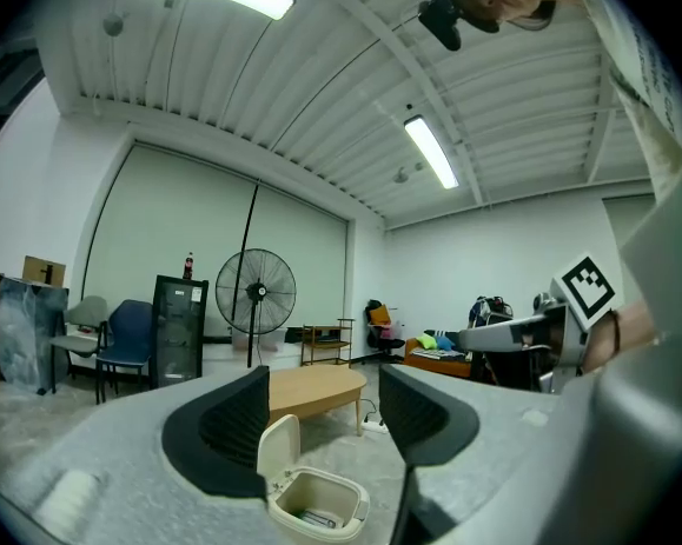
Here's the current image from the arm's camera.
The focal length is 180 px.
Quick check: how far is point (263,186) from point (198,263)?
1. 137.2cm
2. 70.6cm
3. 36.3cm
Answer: 1. 137.2cm
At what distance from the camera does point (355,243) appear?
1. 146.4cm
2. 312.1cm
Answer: 2. 312.1cm
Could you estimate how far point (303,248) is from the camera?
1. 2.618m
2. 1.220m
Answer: 1. 2.618m
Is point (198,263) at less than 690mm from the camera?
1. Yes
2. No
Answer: 2. No
